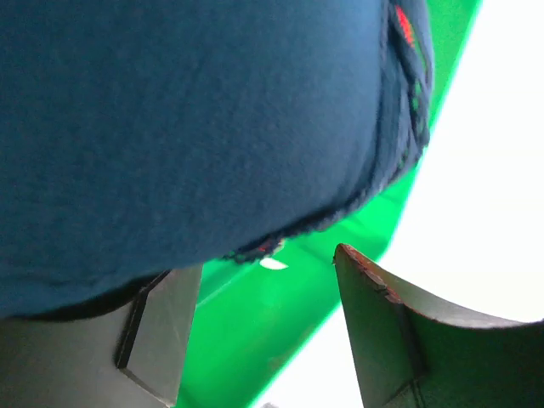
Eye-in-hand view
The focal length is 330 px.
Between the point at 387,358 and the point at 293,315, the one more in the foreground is the point at 387,358.
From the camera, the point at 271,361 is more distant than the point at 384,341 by 0.085 meters.
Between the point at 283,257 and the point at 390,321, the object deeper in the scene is the point at 283,257.
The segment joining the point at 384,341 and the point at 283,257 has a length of 0.138 meters.
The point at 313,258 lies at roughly 0.224 meters from the camera.
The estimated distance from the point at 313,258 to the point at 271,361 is 0.076 meters.
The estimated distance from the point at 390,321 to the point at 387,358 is 0.012 meters.
